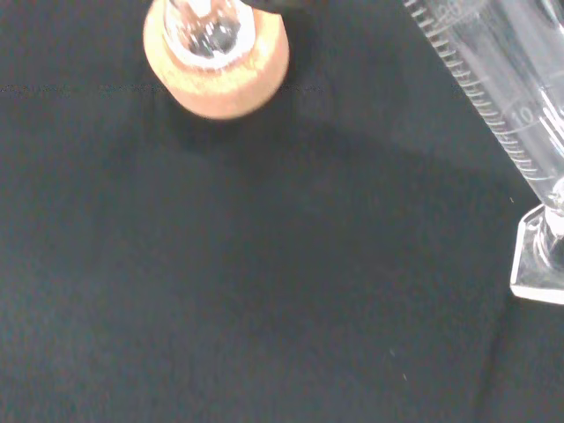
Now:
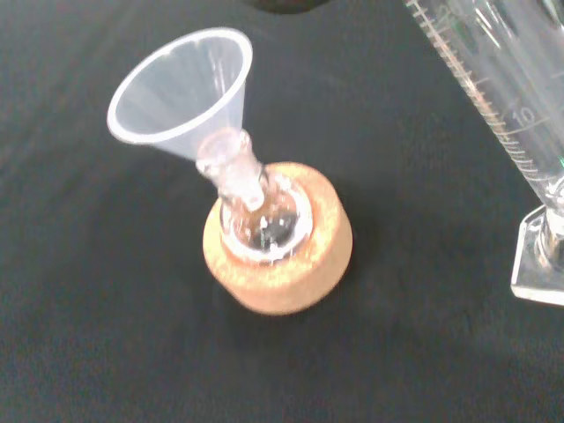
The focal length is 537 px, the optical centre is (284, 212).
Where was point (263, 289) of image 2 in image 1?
[210, 94]
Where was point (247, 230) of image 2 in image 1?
[192, 36]
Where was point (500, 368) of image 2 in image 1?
[407, 161]
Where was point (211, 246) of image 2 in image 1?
[154, 48]
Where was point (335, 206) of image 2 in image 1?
[277, 15]
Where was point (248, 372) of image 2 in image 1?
[195, 168]
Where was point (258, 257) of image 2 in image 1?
[202, 62]
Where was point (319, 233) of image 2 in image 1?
[263, 44]
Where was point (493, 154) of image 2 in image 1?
out of view
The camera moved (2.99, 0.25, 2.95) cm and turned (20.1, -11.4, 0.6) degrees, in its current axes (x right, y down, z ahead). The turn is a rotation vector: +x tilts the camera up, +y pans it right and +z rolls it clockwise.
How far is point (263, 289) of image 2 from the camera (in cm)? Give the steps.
Same point in image 1: (210, 94)
Lens distortion: small
Without the rotation = (210, 94) rotated by (-20.1, 11.4, -0.6) degrees = (319, 286)
Shift in x = 319 - 263 = 56 px
Pixels from centre = 319 - 284 = 35 px
Depth = (focal length * move right - pixels from centre * move ahead) / shift = (537 * 2.99 - 35 * 2.95) / 56 = (1605.63 - 103.25) / 56 = 1502.38 / 56 = 26.8 cm
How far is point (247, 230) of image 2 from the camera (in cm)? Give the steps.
Same point in image 1: (192, 36)
Lens distortion: small
Without the rotation = (192, 36) rotated by (-20.1, 11.4, -0.6) degrees = (302, 232)
Shift in x = 302 - 247 = 55 px
Pixels from centre = 302 - 284 = 18 px
Depth = (focal length * move right - pixels from centre * move ahead) / shift = (537 * 2.99 - 18 * 2.95) / 55 = (1605.63 - 53.1) / 55 = 1552.53 / 55 = 28.2 cm
